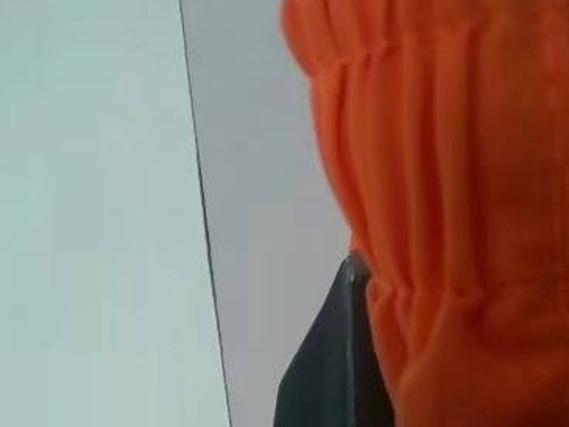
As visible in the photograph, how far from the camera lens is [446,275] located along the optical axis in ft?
0.22

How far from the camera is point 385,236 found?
0.230 feet

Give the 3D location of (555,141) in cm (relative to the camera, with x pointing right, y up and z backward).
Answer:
(3.0, 0.8, -6.7)

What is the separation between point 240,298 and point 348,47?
0.735ft

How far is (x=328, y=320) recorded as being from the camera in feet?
0.25

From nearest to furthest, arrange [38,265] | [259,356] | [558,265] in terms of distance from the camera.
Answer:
[558,265]
[259,356]
[38,265]

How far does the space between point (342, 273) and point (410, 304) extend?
1.2cm

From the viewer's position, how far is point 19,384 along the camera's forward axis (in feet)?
1.14

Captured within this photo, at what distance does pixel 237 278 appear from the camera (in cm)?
29.1

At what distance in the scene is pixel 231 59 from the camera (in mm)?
343

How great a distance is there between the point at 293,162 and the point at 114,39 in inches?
7.12

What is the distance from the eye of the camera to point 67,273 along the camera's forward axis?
355mm

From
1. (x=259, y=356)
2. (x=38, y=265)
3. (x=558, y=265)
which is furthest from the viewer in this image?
(x=38, y=265)

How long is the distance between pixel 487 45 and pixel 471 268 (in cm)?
2.6

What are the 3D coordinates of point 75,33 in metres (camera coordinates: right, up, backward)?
(-0.140, 0.121, -0.432)

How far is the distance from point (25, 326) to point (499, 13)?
13.72 inches

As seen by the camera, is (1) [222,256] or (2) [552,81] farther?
(1) [222,256]

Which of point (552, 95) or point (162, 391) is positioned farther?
point (162, 391)

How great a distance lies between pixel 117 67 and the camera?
0.40m

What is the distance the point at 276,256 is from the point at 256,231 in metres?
0.02

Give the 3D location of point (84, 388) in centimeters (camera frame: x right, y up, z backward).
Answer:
(-10.1, -9.0, -32.1)

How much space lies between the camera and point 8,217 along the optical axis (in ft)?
1.32
